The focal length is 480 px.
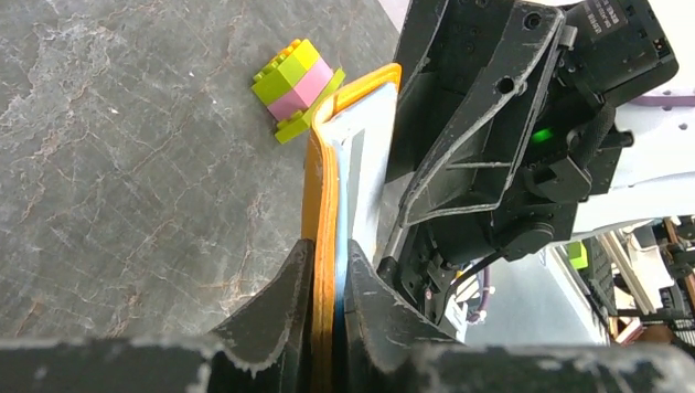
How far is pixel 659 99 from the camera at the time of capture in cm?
35.0

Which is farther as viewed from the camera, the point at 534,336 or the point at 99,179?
the point at 534,336

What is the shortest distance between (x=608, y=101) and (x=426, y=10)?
155mm

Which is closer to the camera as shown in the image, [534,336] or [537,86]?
[537,86]

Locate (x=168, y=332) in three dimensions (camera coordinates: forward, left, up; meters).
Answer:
(0.248, 0.095, -0.072)

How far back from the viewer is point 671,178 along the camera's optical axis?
37.8 centimetres

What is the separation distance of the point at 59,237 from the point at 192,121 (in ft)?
0.391

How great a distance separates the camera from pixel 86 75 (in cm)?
26.3

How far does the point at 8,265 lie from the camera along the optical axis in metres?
0.201

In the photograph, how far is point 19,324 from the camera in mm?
197

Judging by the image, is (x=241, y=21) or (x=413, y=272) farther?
(x=413, y=272)

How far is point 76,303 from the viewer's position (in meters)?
0.218

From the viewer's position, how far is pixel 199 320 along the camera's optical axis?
0.265 m

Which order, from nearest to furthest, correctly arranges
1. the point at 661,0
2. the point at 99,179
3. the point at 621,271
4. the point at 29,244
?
the point at 29,244, the point at 99,179, the point at 661,0, the point at 621,271

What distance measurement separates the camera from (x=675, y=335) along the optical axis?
3051 millimetres

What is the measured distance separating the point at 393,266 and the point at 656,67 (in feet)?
0.800

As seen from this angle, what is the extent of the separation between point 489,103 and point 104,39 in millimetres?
226

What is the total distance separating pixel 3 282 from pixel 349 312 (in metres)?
0.183

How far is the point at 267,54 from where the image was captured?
1.318 ft

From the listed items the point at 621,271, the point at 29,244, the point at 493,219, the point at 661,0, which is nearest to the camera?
the point at 29,244

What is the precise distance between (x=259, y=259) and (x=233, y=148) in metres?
0.081

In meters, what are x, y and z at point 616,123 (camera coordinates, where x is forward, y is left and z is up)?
(0.354, -0.197, 0.054)

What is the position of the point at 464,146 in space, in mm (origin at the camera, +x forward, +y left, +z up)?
(226, -55, 24)
